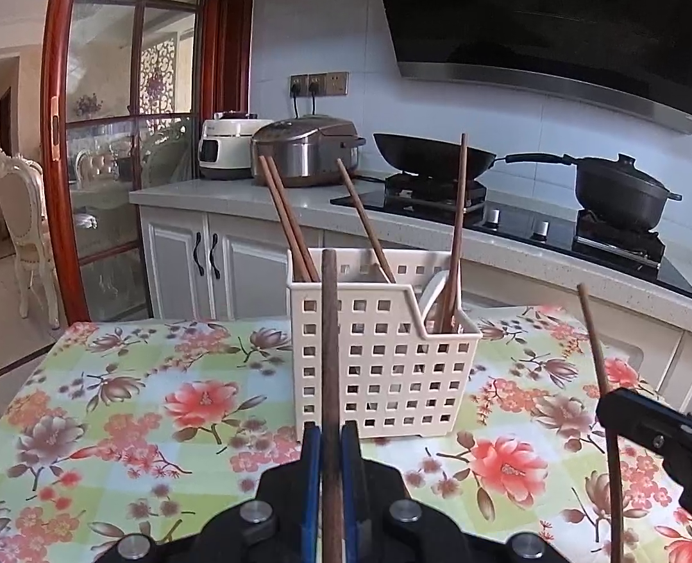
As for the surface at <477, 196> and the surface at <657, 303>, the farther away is the surface at <477, 196>.
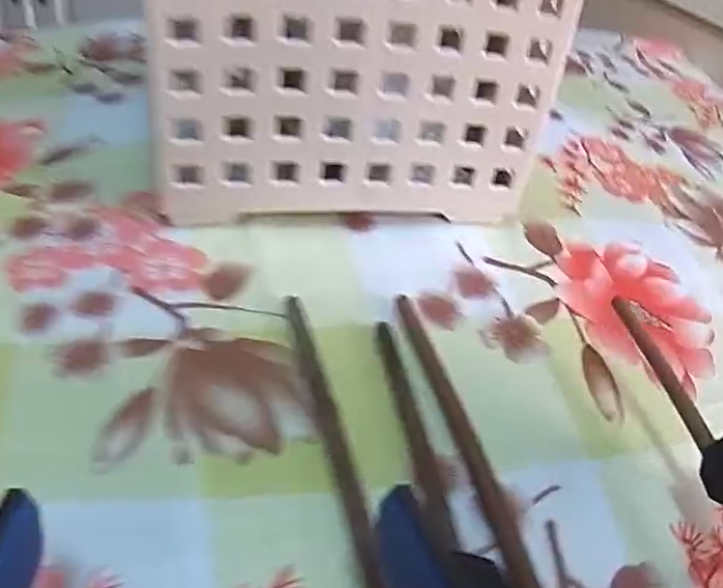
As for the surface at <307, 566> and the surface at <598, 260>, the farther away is the surface at <598, 260>.
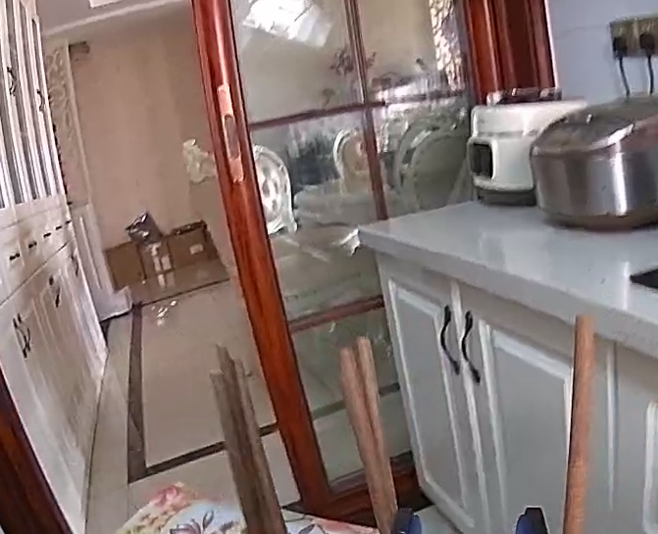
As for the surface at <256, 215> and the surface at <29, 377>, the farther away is the surface at <29, 377>.
